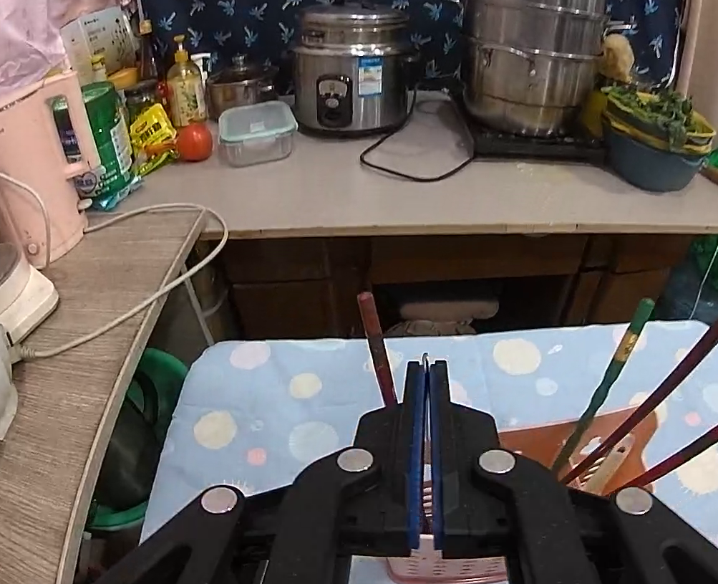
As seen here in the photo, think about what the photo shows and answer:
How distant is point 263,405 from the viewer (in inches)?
17.56

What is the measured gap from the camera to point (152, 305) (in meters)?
0.470

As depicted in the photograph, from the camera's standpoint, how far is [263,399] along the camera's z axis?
45.4cm

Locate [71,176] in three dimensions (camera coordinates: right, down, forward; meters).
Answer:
(-0.437, -0.157, 0.539)

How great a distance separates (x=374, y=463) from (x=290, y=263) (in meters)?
0.759

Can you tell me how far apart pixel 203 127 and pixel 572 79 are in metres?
0.719

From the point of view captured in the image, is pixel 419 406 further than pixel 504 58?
No

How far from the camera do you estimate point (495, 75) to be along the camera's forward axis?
0.698 meters

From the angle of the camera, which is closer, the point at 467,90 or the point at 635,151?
the point at 635,151

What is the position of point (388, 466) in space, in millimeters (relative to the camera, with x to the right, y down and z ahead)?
(5, 35, 83)

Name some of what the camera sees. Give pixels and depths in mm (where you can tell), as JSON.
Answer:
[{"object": "stainless rice cooker", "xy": [353, 81], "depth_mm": 764}, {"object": "tomato", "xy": [195, 142], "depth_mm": 795}, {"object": "yellow bottle", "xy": [185, 84], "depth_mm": 861}, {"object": "stacked steel steamer pot", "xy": [534, 52], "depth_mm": 630}, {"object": "clear lidded container", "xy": [256, 132]}, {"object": "pink kettle", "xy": [44, 152]}]

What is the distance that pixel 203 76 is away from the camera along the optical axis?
96.2 cm

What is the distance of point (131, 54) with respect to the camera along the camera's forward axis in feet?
3.001

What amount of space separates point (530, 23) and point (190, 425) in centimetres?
77.4

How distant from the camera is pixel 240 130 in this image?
757mm

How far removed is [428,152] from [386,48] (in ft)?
0.729

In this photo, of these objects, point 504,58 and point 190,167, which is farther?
point 190,167

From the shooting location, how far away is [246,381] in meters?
0.473
